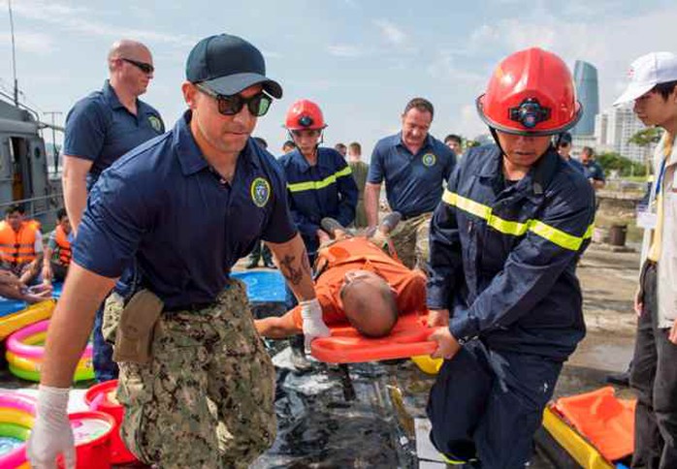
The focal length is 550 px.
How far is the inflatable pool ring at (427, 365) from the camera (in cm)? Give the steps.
Edge pixels: (411, 359), (441, 366)
Actual size ≈ 22.7 cm
Apparent size = √((441 − 411)² + (366 − 359)²) = 31 px
Depth = focal length × actual size ÷ apparent size = 550 × 22.7 ÷ 31 = 402.7 cm
